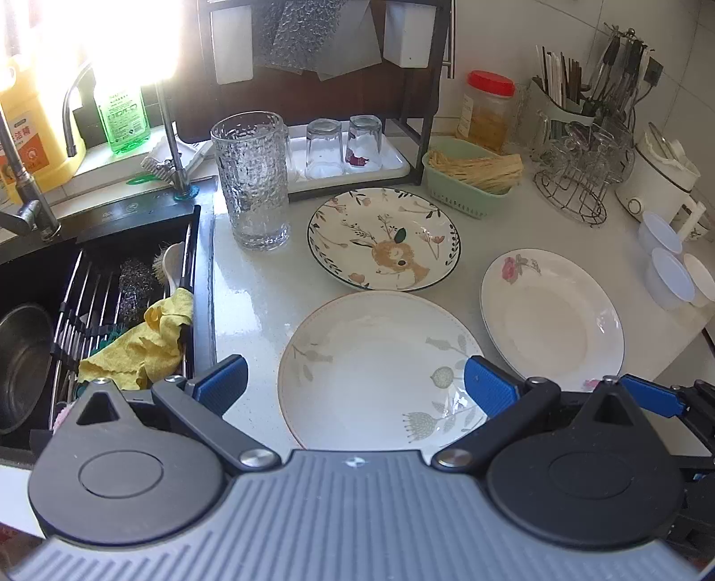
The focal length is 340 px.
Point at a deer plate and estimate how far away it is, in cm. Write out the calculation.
Location: (384, 239)
Edge pixels: (307, 236), (461, 242)
Size in the image = √((461 - 307)² + (242 - 236)²) = 154 px
Physical size ≈ 18.6 cm
Depth = focal length × physical size / size in the image = 340 × 18.6 / 154 = 41.1 cm
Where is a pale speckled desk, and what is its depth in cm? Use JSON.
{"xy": [250, 295], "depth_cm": 36.3}
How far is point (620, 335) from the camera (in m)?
0.308
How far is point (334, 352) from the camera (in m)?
0.314
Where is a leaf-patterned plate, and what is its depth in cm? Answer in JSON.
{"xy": [380, 371], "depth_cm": 30.8}
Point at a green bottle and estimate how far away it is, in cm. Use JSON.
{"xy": [123, 116], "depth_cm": 44.1}
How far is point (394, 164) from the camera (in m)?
0.523
